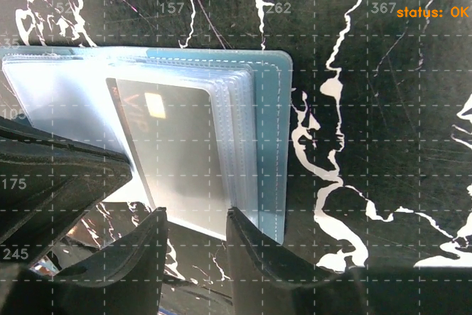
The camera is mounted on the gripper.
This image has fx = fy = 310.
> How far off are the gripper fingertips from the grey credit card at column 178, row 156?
Around 0.029 meters, I'd say.
